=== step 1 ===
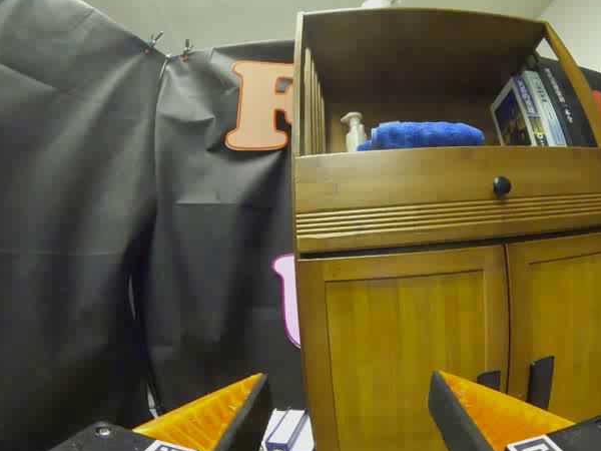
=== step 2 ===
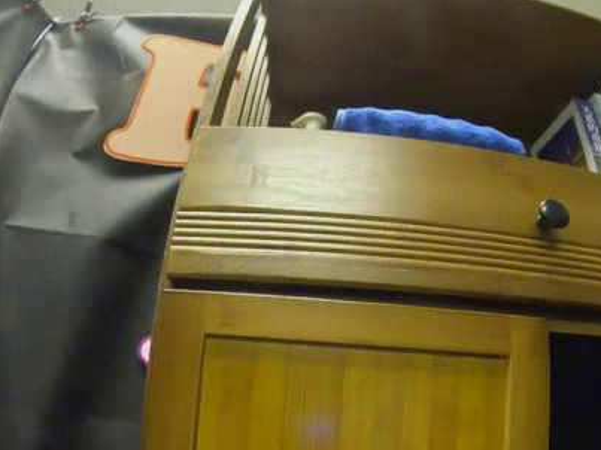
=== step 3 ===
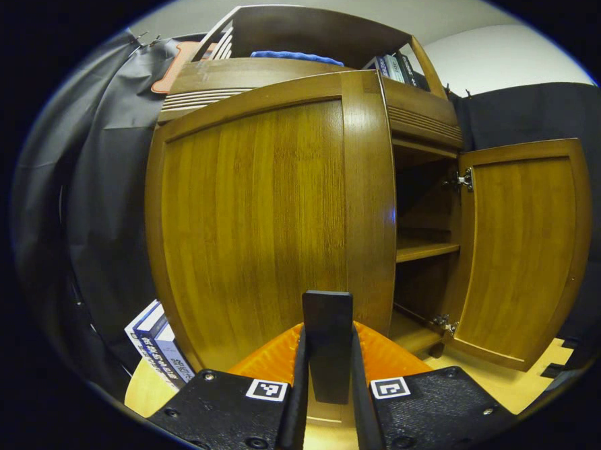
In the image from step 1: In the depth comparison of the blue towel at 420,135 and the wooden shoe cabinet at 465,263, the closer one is the wooden shoe cabinet.
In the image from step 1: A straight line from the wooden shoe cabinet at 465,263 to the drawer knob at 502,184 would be 122 millimeters long.
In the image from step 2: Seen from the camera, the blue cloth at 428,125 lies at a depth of 395 millimeters.
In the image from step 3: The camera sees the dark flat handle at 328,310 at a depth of 105 millimeters.
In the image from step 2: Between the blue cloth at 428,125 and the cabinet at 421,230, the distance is 133 millimeters.
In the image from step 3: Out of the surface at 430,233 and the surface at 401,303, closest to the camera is the surface at 430,233.
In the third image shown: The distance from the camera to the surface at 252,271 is 165 millimeters.
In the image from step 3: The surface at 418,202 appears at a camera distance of 462 millimeters.
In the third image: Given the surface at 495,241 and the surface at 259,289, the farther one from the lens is the surface at 495,241.
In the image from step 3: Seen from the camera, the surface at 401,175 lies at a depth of 511 millimeters.
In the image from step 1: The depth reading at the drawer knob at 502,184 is 337 millimeters.
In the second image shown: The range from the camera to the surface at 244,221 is 314 millimeters.
